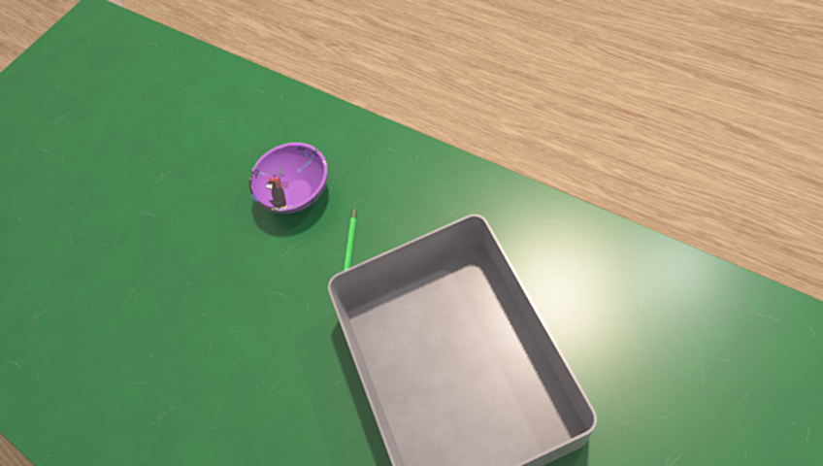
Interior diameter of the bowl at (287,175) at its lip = 0.104 m
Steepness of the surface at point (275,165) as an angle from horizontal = 55 deg
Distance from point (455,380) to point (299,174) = 0.375 m
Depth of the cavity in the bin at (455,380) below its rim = 0.075 m
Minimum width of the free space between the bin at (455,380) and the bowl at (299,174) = 0.137 m
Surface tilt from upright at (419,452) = 90 deg
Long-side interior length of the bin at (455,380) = 0.266 m
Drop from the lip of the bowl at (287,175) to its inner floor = 0.042 m
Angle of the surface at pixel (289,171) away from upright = 48 deg
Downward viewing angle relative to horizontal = 60 deg
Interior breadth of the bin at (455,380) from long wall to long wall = 0.196 m
